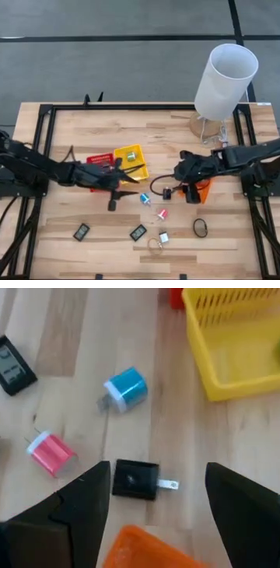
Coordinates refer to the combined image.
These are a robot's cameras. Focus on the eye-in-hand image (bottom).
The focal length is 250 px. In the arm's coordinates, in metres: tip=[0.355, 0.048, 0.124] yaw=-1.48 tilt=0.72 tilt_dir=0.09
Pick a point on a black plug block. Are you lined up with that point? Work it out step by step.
Black plug block: at (136, 478)
Spot straight below the gripper: (147, 496)
Error right in the image ~ -0.009 m
Error up in the image ~ 0.014 m
Image right, in the arm's axes = (cos(yaw), sin(yaw)) = (cos(-1.48), sin(-1.48)) = (0.091, -0.996)
Image up, in the arm's axes = (-sin(yaw), cos(yaw)) = (0.996, 0.091)
Move = error right * image right + error up * image up = -0.009 * (0.091, -0.996) + 0.014 * (0.996, 0.091) = (0.013, 0.010) m
Target = tip + move = (0.355, 0.048) + (0.013, 0.010) = (0.368, 0.058) m
Length of the move = sqrt(0.013**2 + 0.010**2) = 0.016 m
Lined up (within 0.02 m)? 0.016 < 0.02, so yes
